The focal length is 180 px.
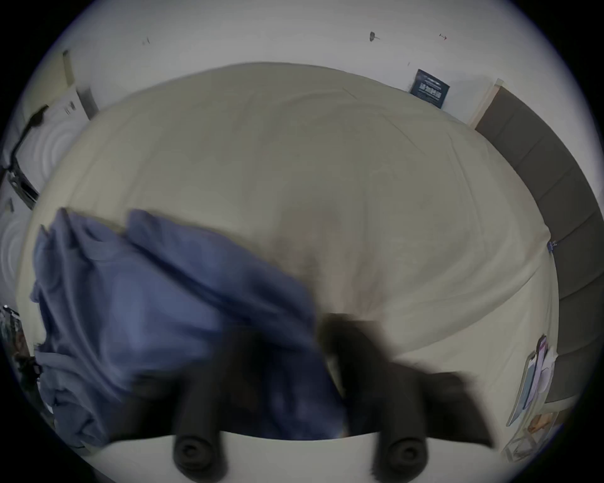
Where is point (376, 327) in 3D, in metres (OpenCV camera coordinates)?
(0.052, 0.061, 0.111)

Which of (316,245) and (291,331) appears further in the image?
(316,245)

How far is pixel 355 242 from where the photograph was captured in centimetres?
13.6

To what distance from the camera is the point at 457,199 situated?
17.1cm

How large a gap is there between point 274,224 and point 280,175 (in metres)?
0.054

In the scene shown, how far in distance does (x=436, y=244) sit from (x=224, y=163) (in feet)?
0.756

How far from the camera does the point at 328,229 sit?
0.140 meters

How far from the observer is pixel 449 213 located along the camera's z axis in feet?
0.521

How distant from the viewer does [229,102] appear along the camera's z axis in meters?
0.250

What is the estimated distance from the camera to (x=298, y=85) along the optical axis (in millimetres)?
309

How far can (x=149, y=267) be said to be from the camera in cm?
10.4

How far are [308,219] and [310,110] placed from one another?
209 mm

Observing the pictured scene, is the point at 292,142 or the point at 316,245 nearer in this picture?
the point at 316,245

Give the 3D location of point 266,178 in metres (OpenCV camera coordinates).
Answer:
(-0.033, -0.059, 0.159)

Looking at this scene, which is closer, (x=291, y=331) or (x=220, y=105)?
(x=291, y=331)

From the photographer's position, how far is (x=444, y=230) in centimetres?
14.9

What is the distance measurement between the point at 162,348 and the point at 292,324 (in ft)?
0.319

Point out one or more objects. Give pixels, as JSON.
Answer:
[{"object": "grey padded panel", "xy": [538, 196]}]
